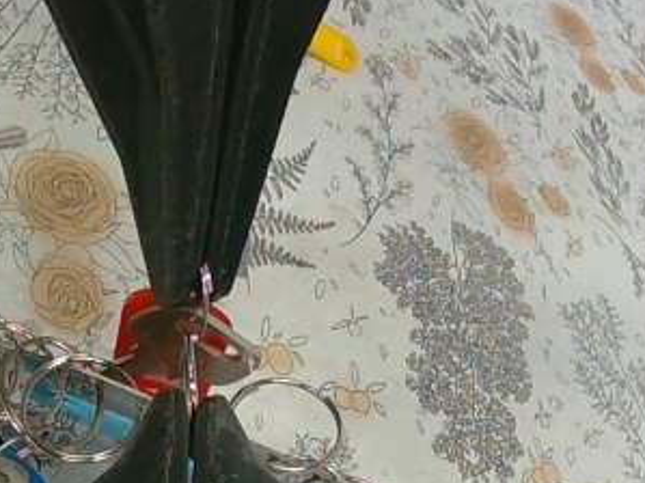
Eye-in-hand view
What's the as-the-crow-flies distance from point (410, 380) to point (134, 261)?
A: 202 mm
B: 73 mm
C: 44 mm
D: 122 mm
D
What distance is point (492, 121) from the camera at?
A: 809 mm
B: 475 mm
B
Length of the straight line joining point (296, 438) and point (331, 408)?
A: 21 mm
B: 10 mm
A
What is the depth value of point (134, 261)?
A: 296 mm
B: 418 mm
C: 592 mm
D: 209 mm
A
